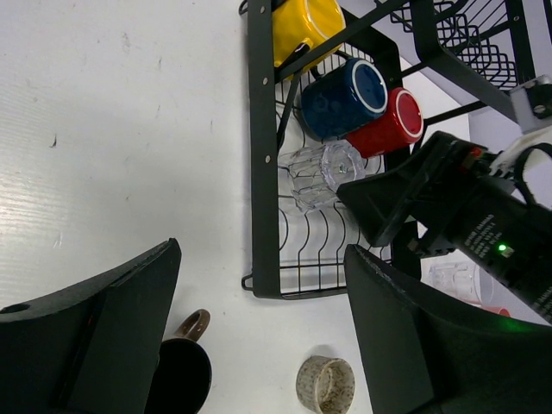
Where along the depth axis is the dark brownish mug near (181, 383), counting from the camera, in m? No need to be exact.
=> I'd estimate 0.28 m.
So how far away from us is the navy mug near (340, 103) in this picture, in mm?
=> The camera is 425 mm from the navy mug near (340, 103).
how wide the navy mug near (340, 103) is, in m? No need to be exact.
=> About 0.08 m.
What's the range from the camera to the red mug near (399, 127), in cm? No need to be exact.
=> 46 cm.
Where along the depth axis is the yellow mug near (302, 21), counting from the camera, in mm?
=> 374 mm.
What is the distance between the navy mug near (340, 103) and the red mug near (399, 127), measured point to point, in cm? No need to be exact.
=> Close to 10 cm.
